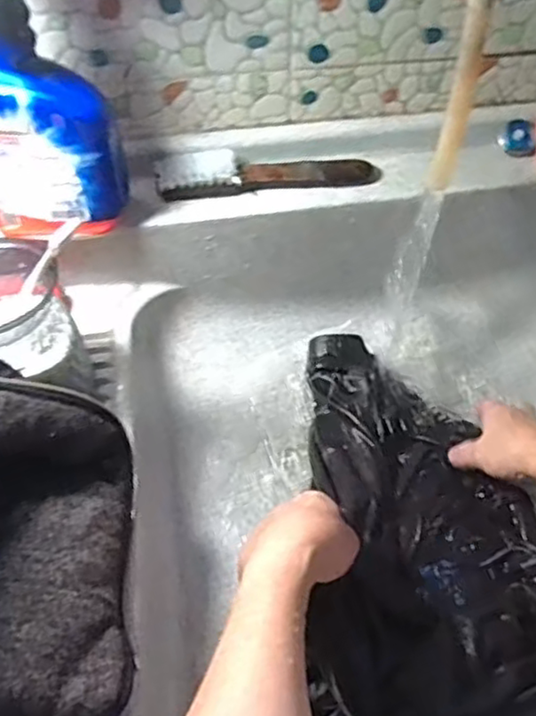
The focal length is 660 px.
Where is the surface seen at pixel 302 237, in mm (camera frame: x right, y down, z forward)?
(34, -118, 641)

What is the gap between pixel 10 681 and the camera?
361 mm

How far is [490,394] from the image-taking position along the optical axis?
711 mm

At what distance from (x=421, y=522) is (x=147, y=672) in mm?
281

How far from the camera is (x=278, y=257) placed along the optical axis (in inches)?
25.87

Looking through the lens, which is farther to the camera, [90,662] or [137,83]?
[137,83]

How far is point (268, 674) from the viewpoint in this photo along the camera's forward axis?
1.134 ft

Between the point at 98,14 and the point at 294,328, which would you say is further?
the point at 294,328

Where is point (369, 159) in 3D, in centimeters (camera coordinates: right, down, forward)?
(10.3, -20.2, 65.9)

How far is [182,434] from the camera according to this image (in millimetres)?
649

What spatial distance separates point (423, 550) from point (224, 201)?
0.368 m

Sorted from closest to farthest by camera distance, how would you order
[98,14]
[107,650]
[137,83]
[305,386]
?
[107,650] < [98,14] < [137,83] < [305,386]

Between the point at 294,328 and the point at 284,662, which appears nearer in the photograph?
the point at 284,662

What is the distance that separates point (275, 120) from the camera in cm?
63.5

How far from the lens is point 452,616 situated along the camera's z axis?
544 mm

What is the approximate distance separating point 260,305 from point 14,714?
17.28 inches

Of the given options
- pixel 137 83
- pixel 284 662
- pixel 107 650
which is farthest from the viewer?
pixel 137 83

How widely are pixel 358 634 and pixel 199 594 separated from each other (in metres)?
0.155

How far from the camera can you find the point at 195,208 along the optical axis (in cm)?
61.4

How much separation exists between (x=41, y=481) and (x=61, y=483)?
0.60 inches

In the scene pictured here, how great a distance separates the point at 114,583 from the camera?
1.426 feet

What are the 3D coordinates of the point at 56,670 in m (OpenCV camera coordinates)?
(-0.114, 0.169, 0.372)

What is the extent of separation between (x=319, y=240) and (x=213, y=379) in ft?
0.612
